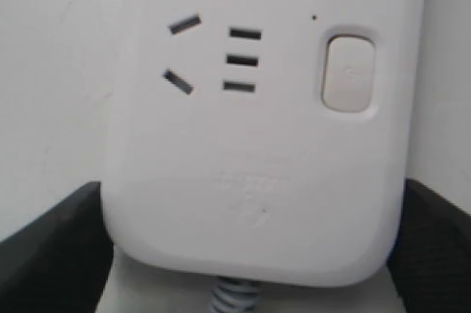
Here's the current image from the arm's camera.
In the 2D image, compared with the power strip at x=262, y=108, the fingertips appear lower.
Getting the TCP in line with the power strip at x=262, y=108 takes 2 mm right and 35 mm up.
